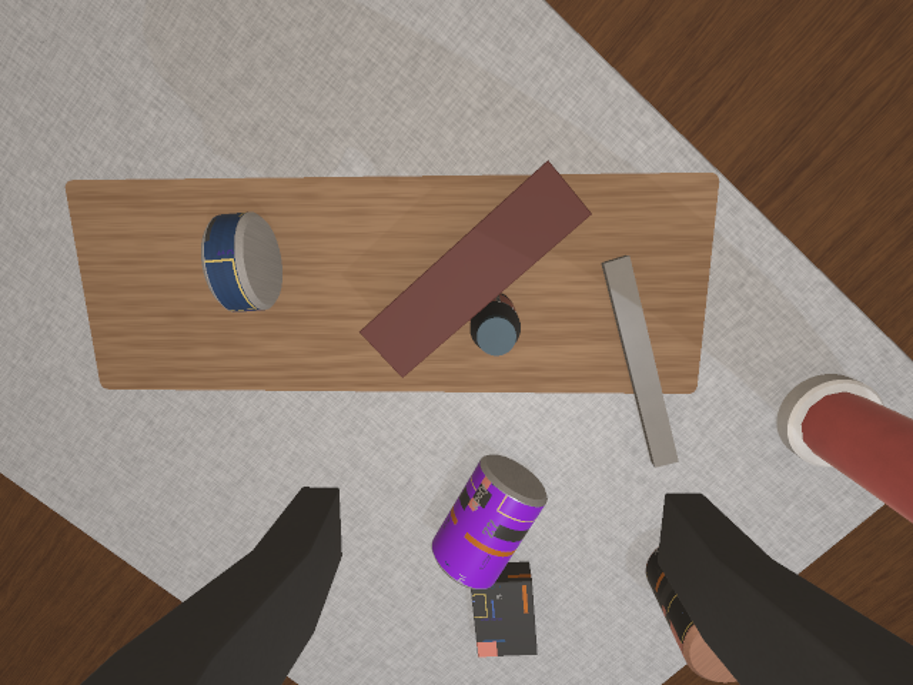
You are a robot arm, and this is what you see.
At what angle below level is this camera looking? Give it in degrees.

76

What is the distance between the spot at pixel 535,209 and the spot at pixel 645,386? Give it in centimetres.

23.0

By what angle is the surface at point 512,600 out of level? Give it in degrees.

0

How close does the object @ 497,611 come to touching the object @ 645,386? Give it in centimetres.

17.0

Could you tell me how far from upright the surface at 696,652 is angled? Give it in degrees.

88

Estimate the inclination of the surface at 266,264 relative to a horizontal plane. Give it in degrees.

90

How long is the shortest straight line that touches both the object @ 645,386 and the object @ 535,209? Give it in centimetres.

5.5

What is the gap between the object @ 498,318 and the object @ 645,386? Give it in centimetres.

8.9

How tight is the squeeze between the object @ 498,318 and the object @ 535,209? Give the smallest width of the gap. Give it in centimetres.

0.4

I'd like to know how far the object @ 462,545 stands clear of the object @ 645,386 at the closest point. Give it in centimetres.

11.2

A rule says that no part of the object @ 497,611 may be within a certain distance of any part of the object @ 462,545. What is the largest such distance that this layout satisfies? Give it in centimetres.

1.2

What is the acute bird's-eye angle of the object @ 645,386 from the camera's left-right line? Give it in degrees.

72

